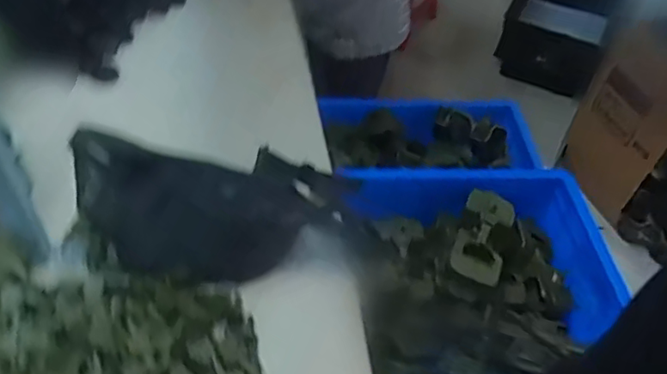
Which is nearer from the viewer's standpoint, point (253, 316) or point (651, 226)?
point (253, 316)

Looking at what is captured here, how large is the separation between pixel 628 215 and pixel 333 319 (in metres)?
1.311

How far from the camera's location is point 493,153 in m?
1.375

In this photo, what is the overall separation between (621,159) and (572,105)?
2.036 ft

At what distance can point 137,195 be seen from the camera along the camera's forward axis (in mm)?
661

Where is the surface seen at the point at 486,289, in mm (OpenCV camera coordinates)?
(232, 155, 917)

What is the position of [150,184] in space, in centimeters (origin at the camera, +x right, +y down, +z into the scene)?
(-19.8, -0.2, 65.8)

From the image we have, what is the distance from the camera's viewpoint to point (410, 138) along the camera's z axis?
4.423 ft

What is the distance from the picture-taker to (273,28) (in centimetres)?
110.0

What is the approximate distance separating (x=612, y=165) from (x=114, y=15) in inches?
51.49

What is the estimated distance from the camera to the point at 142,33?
1029mm

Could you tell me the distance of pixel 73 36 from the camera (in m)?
0.995

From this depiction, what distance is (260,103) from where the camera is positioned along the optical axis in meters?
1.058

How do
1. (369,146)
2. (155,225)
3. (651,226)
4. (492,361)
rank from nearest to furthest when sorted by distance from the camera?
(155,225) < (492,361) < (369,146) < (651,226)

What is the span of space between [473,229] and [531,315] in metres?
0.154

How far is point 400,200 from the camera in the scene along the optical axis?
983 millimetres

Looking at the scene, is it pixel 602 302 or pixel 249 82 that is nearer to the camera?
pixel 602 302

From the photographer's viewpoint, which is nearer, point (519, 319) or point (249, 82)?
point (519, 319)

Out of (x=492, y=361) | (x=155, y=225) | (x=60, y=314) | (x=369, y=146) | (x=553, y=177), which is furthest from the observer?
(x=369, y=146)

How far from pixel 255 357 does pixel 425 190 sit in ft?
1.488

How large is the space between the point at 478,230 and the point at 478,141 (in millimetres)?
470

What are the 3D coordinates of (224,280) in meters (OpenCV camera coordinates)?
(-0.124, 0.107, 0.690)

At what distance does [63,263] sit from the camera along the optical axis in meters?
0.724
